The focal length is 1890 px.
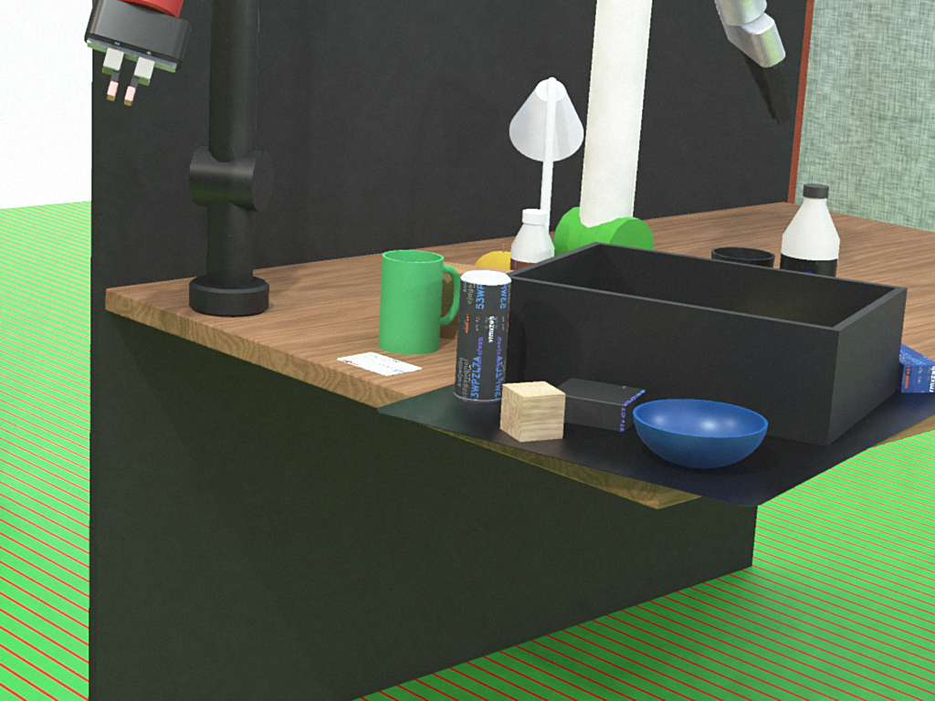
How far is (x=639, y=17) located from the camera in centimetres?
224.9

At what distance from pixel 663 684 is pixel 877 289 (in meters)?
1.100

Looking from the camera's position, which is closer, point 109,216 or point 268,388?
point 109,216

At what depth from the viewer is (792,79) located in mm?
3321

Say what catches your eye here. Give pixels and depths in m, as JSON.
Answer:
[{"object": "bowl", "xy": [698, 423], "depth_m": 1.884}, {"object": "cube", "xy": [532, 411], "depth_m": 1.858}]

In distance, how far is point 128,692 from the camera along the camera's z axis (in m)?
2.588

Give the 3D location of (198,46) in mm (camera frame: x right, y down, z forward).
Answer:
(-347, -394, 2437)

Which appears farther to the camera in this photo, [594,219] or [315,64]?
[315,64]

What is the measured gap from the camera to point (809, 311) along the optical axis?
214.9cm

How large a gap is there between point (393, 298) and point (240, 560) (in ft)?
2.193

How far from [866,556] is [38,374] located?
2.069 m

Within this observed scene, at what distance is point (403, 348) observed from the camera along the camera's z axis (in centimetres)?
217.4

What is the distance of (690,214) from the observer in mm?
3205

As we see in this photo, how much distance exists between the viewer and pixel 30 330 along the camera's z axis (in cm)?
499.6

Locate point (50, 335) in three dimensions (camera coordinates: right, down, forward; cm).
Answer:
(-109.6, -4.0, 496.0)

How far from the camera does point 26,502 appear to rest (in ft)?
12.098

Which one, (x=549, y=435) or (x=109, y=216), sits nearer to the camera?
(x=549, y=435)

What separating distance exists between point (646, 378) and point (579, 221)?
394 millimetres
